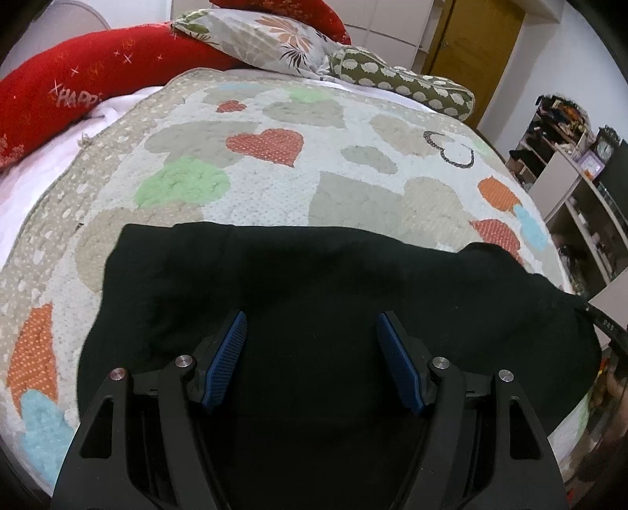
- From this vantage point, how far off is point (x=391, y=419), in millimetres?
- Roughly 97 mm from the viewpoint.
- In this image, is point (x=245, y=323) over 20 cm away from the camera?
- No
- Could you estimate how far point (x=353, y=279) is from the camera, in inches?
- Approximately 5.3 in.
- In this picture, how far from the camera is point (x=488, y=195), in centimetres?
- Its depth is about 28.1 cm.
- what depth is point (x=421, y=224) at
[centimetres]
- Estimated at 21.3 cm.
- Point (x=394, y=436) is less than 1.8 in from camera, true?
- No
